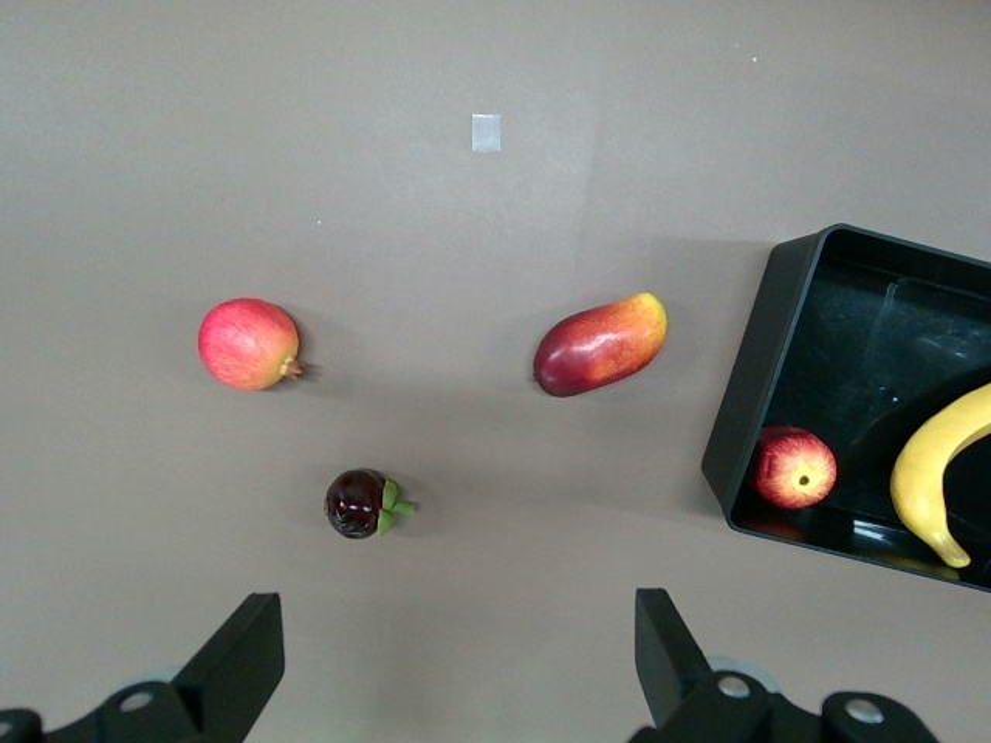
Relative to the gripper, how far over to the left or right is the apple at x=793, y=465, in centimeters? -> right by 25.2 cm
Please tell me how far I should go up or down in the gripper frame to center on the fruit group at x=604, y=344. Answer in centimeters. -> up by 6.1 cm
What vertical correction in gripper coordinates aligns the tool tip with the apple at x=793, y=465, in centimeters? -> down by 3.8 cm
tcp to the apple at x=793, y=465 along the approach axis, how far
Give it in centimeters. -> about 32.7 cm
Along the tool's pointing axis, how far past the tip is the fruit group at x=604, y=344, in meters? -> about 0.324 m
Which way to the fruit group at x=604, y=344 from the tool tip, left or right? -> right
